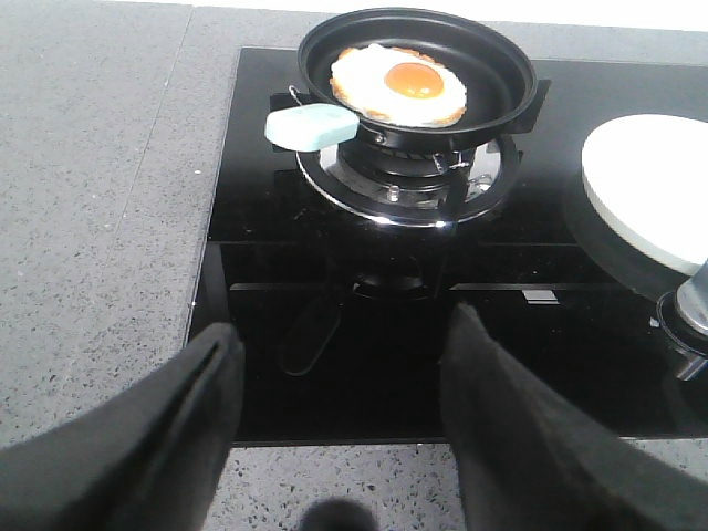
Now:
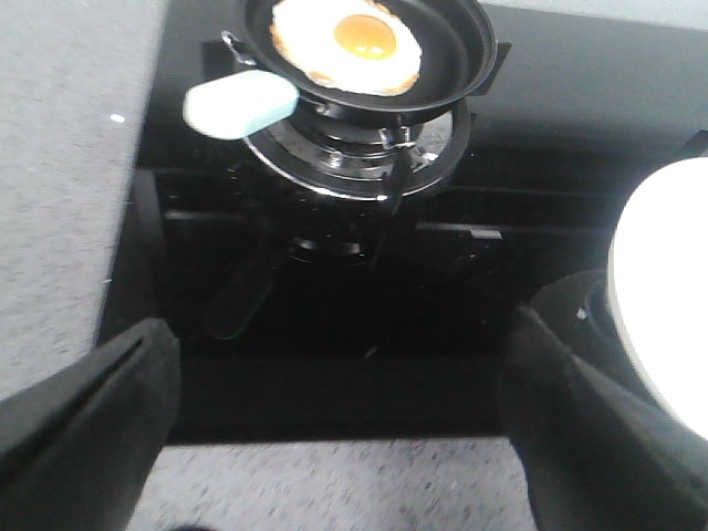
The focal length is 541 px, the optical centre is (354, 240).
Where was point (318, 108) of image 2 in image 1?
[376, 138]
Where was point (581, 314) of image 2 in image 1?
[654, 323]
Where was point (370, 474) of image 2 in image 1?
[453, 475]
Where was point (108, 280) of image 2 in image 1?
[195, 303]
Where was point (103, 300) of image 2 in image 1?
[190, 320]
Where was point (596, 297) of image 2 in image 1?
[667, 308]
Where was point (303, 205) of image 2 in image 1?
[366, 233]
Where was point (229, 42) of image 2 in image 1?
[294, 95]
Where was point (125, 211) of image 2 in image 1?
[207, 245]
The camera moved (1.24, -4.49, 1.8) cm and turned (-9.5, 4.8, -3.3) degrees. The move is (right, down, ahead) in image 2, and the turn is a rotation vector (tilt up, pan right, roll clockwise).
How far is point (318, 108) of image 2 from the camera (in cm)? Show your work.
In image 1: (376, 138)
Lens distortion: small
With the camera's turn undone = (376, 138) rotated by (9.5, -4.8, 3.3) degrees = (339, 41)
Parallax in y = 41 − 108 = -67 px
Pixels from centre = 41 − 240 = -199 px
Depth = (focal length × move down − pixels from centre × move ahead) ÷ parallax = (541 × (-4.49) − (-199) × 1.8) ÷ (-67) = (-2429.09 − (-358.2)) ÷ (-67) = -2070.89 ÷ (-67) = 30.9 cm
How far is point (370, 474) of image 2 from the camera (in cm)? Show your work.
In image 1: (453, 475)
Lens distortion: small
With the camera's turn undone = (453, 475) rotated by (9.5, -4.8, 3.3) degrees = (392, 376)
Parallax in y = 376 − 474 = -98 px
Pixels from centre = 376 − 240 = 136 px
Depth = (focal length × move down − pixels from centre × move ahead) ÷ parallax = (541 × (-4.49) − 136 × 1.8) ÷ (-98) = (-2429.09 − 244.8) ÷ (-98) = -2673.89 ÷ (-98) = 27.3 cm
